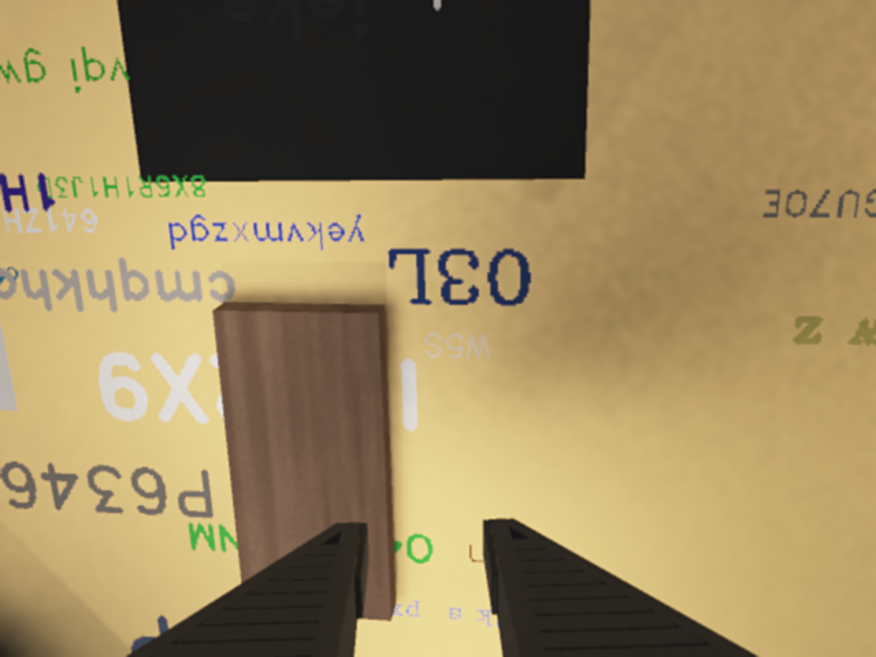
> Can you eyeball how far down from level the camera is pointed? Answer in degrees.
71°
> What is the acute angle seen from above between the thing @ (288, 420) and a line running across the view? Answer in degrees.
89°
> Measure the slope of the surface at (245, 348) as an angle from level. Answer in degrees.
0°
